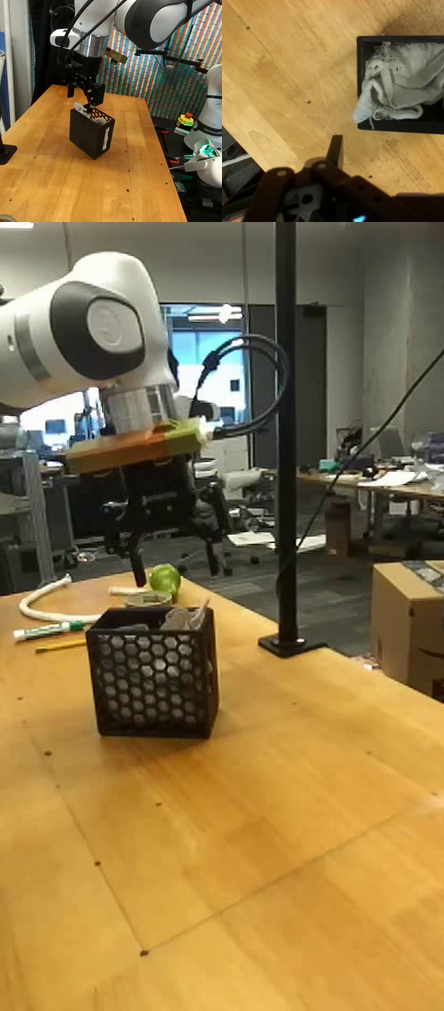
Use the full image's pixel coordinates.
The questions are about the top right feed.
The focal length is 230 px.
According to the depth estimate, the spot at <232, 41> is 357 mm from the camera.
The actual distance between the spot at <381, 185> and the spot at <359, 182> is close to 292 mm.
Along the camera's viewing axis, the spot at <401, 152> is 337 mm out.
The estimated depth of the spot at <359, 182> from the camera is 93 mm.
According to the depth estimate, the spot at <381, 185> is 362 mm from the camera.
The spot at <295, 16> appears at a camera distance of 321 mm.
